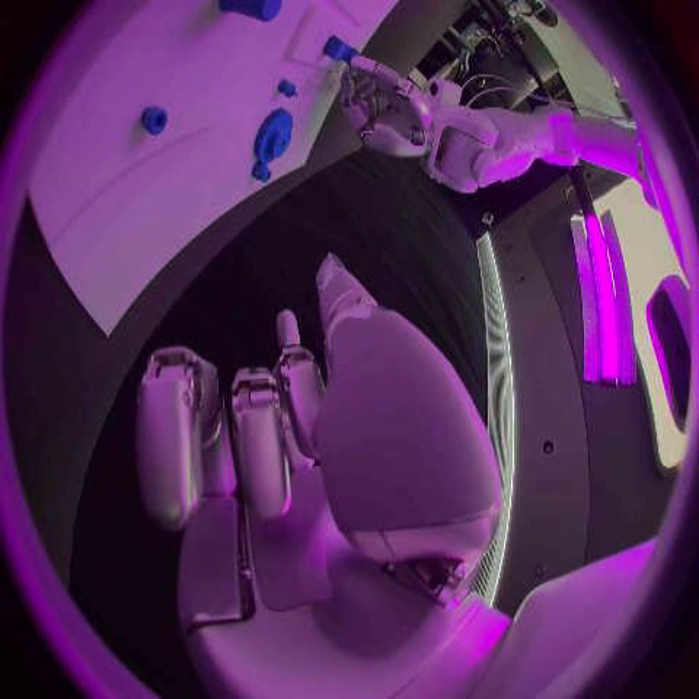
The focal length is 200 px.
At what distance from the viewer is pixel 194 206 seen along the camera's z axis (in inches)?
5.82

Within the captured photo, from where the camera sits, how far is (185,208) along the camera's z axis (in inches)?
5.43

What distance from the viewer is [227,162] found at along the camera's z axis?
151 mm

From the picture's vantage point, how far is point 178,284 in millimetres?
205

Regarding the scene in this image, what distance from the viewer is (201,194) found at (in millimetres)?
147

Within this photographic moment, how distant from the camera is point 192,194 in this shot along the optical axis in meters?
0.135
